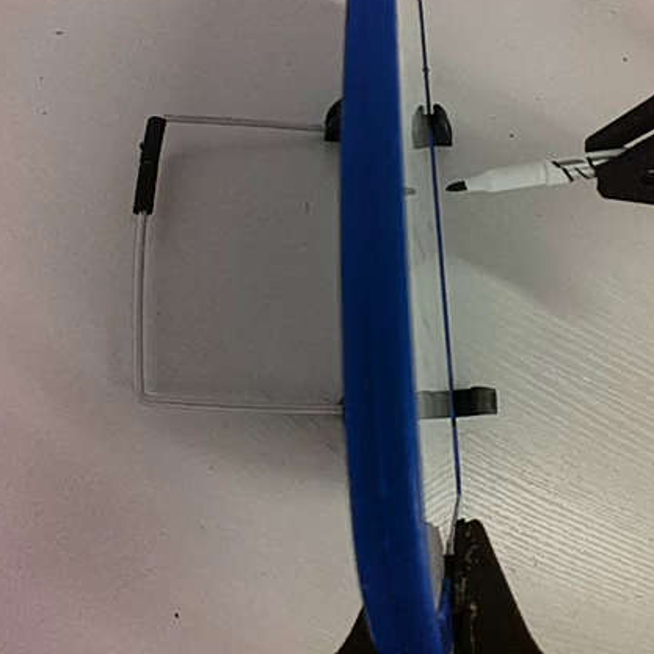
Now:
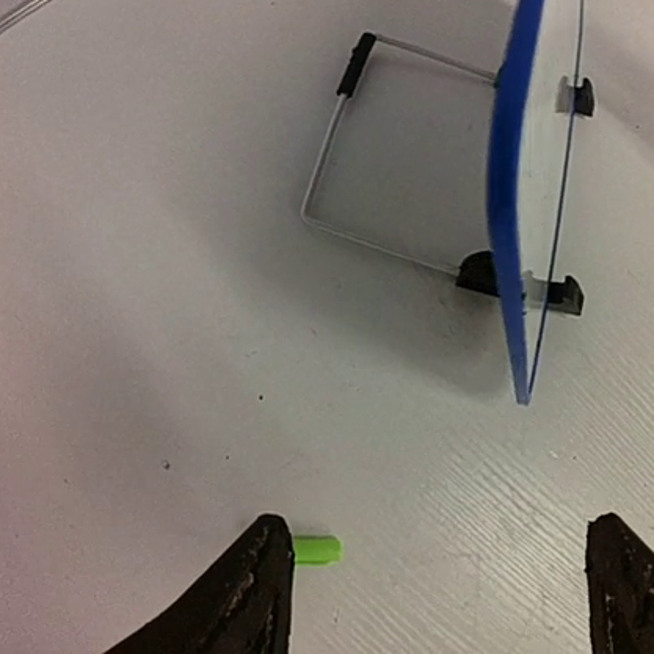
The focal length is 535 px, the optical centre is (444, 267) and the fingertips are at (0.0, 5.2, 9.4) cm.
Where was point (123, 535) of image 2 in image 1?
out of view
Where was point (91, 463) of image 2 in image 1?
out of view
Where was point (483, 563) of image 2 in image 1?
out of view
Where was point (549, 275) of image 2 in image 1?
[450, 385]
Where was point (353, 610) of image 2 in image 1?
out of view
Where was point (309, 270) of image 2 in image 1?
[171, 460]
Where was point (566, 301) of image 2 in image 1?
[477, 407]
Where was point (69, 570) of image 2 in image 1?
out of view
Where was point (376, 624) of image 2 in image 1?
out of view
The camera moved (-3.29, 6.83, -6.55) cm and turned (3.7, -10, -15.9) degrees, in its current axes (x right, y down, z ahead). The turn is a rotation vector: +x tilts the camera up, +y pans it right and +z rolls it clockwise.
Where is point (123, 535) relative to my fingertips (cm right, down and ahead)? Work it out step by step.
Match in image 1: out of view, so can't triangulate
Depth: about 22.2 cm
Right of the camera: about -16.9 cm
Down from the camera: about 14.1 cm
Offset = (right, down, depth) - fingertips = (-16.9, 14.1, 22.2) - (0.0, 5.2, 9.4) = (-16.9, 8.9, 12.8) cm
Between the fingers? no
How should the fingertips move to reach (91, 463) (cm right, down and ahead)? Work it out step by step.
Match in image 1: out of view, so can't triangulate
Depth: about 23.1 cm
Right of the camera: about -19.0 cm
Down from the camera: about 10.5 cm
Offset = (right, down, depth) - fingertips = (-19.0, 10.5, 23.1) - (0.0, 5.2, 9.4) = (-19.0, 5.3, 13.7) cm
Between the fingers? no
